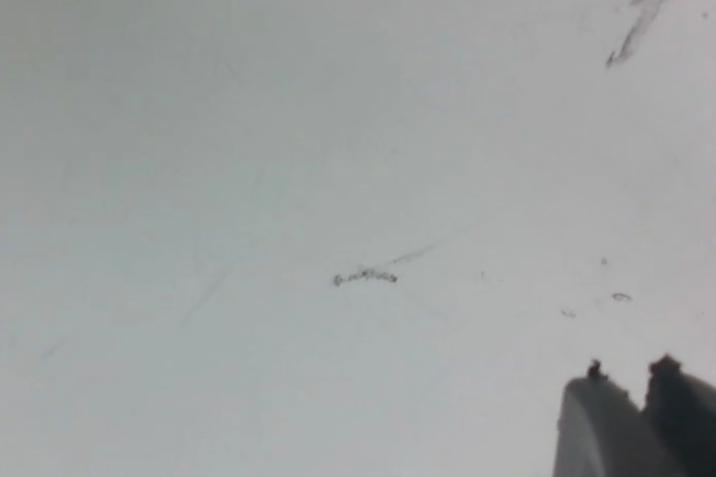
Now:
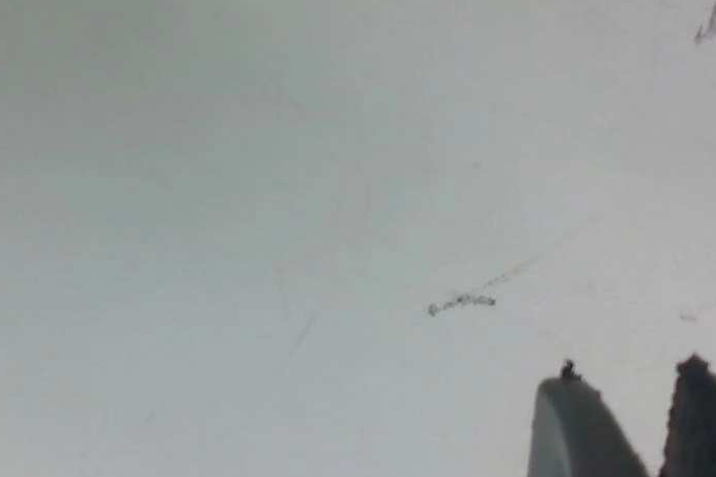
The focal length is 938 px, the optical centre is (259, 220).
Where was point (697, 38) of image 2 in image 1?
[609, 62]
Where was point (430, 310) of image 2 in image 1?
[335, 280]
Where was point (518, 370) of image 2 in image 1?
[417, 347]
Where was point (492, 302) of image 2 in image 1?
[394, 279]
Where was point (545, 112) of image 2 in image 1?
[465, 110]
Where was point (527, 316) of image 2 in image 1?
[425, 297]
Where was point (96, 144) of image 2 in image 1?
[28, 80]
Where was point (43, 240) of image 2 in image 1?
out of view
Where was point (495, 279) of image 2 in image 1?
[400, 259]
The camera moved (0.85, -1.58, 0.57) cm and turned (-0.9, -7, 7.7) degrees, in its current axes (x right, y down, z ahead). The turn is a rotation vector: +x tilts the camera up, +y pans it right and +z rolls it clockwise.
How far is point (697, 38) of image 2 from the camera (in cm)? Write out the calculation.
In image 1: (609, 62)
Lens distortion: small
With the camera's turn undone = (609, 62) rotated by (0.9, 7, -7.7) degrees = (720, -18)
Disparity in y = -18 − 38 = -56 px
Pixels from centre = -18 − 220 = -238 px
Depth = (focal length × move down − pixels from centre × move ahead) / disparity = (938 × (-1.58) − (-238) × 0.57) / (-56) = (-1482.04 − (-135.66)) / (-56) = -1346.38 / (-56) = 24.0 cm
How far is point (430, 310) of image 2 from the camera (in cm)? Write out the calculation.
In image 1: (335, 280)
Lens distortion: small
With the camera's turn undone = (335, 280) rotated by (0.9, 7, -7.7) degrees = (458, 248)
Disparity in y = 248 − 310 = -62 px
Pixels from centre = 248 − 220 = 28 px
Depth = (focal length × move down − pixels from centre × move ahead) / disparity = (938 × (-1.58) − 28 × 0.57) / (-62) = (-1482.04 − 15.96) / (-62) = -1498 / (-62) = 24.2 cm
